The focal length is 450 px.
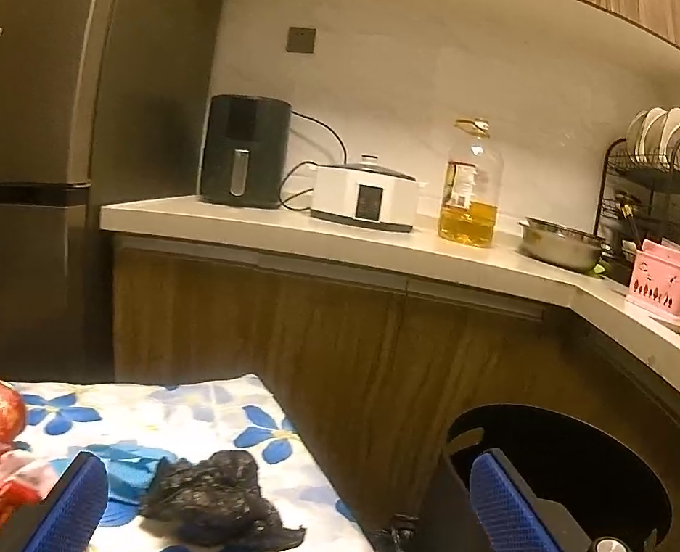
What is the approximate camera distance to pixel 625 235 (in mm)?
1236

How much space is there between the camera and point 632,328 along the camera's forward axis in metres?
0.585

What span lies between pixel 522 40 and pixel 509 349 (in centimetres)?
103.2

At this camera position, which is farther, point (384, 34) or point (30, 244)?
point (384, 34)

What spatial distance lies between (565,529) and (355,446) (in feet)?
3.024

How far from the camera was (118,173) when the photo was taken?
0.891m

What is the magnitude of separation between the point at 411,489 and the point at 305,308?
1.640 feet

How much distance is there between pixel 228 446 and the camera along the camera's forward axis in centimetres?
41.1

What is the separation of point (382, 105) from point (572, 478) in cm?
118.4

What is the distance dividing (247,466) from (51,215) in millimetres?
691

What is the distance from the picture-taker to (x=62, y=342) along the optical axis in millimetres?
783

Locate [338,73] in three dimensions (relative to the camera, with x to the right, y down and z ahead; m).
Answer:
(0.009, -0.636, 1.308)

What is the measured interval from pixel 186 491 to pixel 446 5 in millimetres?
1452

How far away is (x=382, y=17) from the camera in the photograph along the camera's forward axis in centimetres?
126.6

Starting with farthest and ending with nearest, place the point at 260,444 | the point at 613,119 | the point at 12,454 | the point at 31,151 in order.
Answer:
the point at 613,119
the point at 31,151
the point at 260,444
the point at 12,454

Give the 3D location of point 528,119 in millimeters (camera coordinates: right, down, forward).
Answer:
(613, -517, 1303)

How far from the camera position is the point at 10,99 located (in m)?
0.674

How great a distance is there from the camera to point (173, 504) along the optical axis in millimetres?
237

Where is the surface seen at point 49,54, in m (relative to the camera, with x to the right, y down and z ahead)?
(-0.533, -0.455, 0.657)

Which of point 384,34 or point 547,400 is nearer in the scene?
point 547,400

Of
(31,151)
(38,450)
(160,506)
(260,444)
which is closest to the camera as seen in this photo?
(160,506)

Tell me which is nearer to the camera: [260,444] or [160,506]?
[160,506]

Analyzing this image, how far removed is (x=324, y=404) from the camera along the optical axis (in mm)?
916
